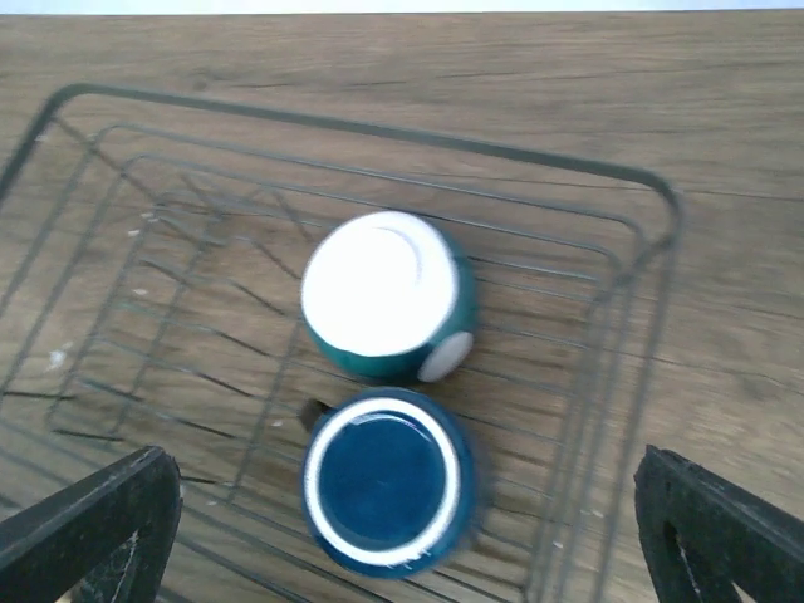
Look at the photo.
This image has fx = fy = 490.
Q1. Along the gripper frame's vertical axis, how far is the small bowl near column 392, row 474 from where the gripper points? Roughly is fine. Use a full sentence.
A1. For the arm to point straight at the small bowl near column 392, row 474, its up/down shift in the tool frame is 9 cm down.

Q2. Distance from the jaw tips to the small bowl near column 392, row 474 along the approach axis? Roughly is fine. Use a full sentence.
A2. The approach-axis offset between the TCP and the small bowl near column 392, row 474 is 9 cm.

